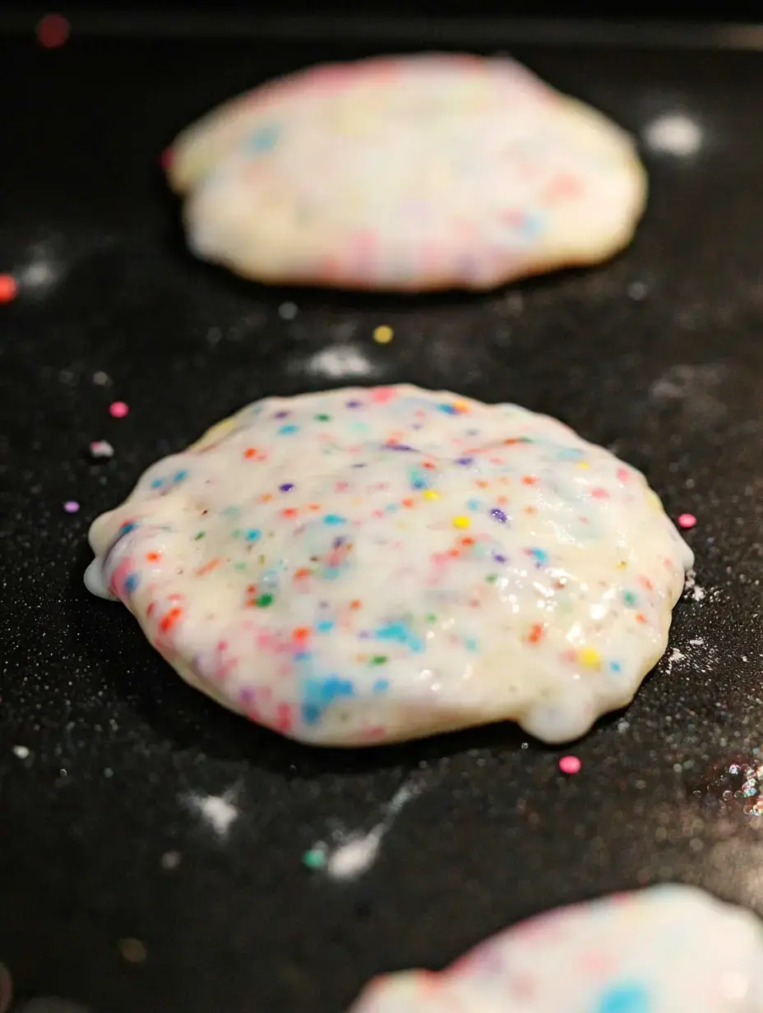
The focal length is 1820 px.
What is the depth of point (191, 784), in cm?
28.7
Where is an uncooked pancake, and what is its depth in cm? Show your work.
Pixel: (395, 567)
Endpoints: (91, 543), (683, 584)
Size in the image = sqrt((683 - 91)**2 + (584 - 543)**2) = 593 px
Actual size ~ 9.8 cm
Depth = focal length * actual size / size in the image = 1820 * 9.8 / 593 = 30.1 cm
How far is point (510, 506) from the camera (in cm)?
30.8
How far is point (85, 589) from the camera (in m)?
0.315
